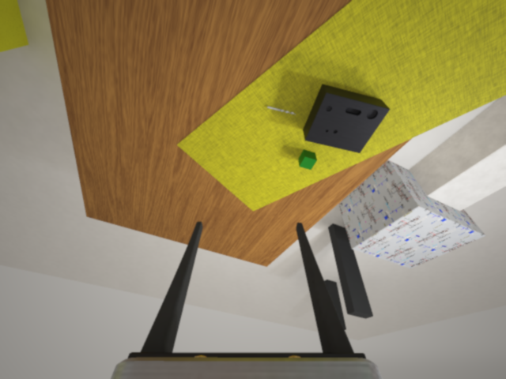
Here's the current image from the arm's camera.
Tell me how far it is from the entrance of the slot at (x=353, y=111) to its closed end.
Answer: 0.8 centimeters
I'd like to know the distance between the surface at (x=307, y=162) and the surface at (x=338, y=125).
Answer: 10.7 centimeters
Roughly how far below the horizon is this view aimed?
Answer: 46°
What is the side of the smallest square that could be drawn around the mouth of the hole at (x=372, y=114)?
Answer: 1.8 centimeters
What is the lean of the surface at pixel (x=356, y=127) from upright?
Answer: 90°
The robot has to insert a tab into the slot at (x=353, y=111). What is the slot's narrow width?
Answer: 1.0 centimeters
